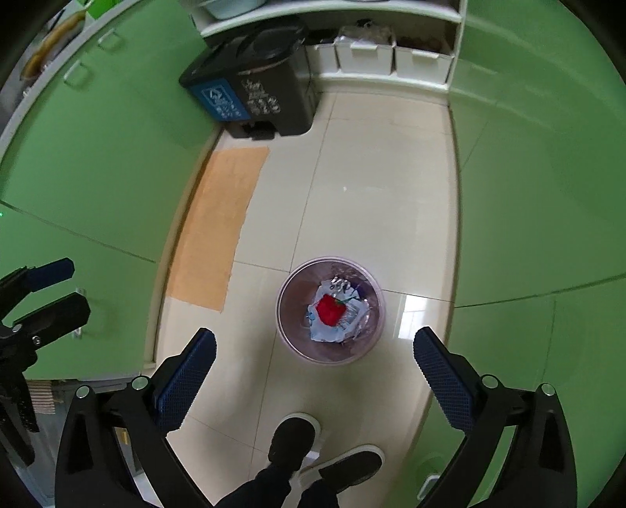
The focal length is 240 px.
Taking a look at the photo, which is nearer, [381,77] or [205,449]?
[205,449]

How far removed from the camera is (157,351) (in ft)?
2.424

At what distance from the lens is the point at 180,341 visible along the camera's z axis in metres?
0.724

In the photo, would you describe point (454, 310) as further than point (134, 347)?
No

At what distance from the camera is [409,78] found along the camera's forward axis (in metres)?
0.660

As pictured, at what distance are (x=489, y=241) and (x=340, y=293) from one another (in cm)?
35.8

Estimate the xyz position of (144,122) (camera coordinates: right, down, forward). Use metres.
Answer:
(-0.526, -0.439, 0.499)

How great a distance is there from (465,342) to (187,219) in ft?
3.139

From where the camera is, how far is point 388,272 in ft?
2.084

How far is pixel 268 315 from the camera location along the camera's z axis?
0.680 m

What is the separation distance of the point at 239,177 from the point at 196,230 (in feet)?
0.808

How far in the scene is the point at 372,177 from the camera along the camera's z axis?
701mm

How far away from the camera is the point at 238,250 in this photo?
74.2 centimetres

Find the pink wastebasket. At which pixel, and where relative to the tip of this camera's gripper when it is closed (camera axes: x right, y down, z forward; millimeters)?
(330, 310), offset (33, 66, 412)

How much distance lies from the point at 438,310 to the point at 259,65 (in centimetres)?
83.3

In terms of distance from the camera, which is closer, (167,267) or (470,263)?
(470,263)

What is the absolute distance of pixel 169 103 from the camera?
0.557 m

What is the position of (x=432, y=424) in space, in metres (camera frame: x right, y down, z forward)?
(0.278, 0.375, 0.427)
